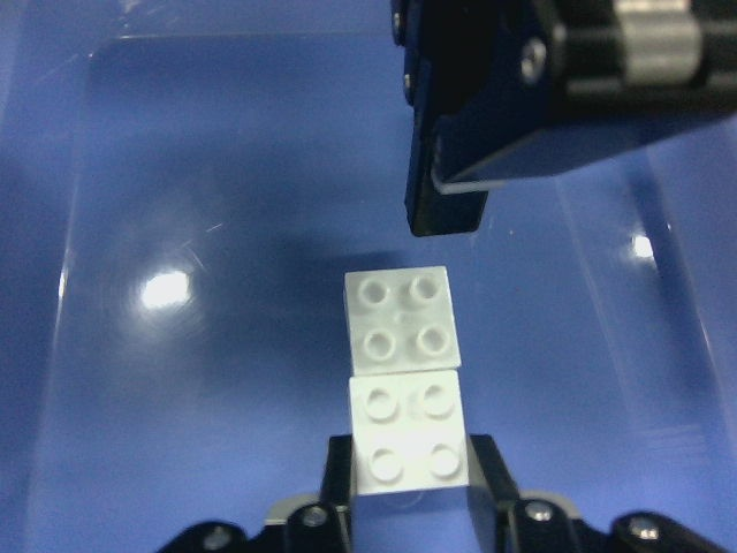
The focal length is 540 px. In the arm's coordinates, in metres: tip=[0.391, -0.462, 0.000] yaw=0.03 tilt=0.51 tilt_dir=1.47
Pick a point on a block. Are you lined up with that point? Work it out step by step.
Block: pixel (397, 308)
Going straight down, the gripper lands at: (410, 469)
Error right in the picture ≈ -0.005 m
Error up in the picture ≈ 0.045 m
Picture right, in the arm's axes = (cos(yaw), sin(yaw)) = (cos(0.03), sin(0.03)) = (1.000, 0.030)
Picture up, in the arm's axes = (-sin(yaw), cos(yaw)) = (-0.030, 1.000)
Move = error right × picture right + error up × picture up = -0.005 × (1.000, 0.030) + 0.045 × (-0.030, 1.000) = (-0.006, 0.045) m
Goal = tip + move = (0.391, -0.462) + (-0.006, 0.045) = (0.385, -0.417) m
Length of the move = √((-0.006)² + 0.045²) = 0.045 m
Lined up (within 0.02 m)? 0.045 ≥ 0.02, so no
